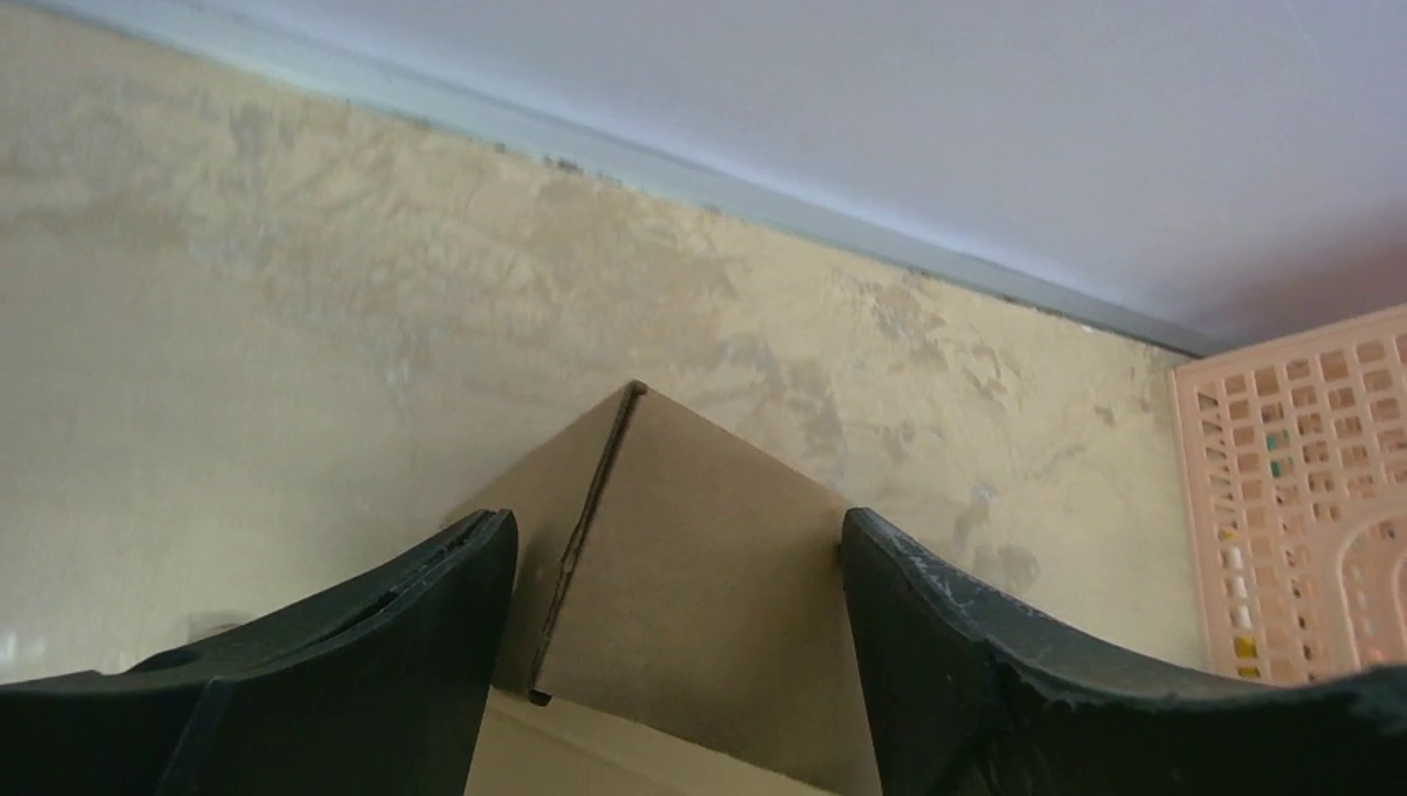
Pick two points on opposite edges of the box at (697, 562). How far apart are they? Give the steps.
Actual span ≈ 5.5 cm
Edge pixels: (648, 725), (736, 438)
Span in pixels = √((736 − 648)² + (725 − 438)²) = 300 px
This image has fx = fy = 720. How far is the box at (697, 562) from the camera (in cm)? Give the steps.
Distance = focal length × actual span / span in pixels = 720 × 5.5 / 300 = 13.2 cm
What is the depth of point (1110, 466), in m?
0.52
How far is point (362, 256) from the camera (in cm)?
29.5
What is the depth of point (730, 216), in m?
0.40
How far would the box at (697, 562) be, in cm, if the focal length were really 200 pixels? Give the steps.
Distance = focal length × actual span / span in pixels = 200 × 5.5 / 300 = 3.7 cm
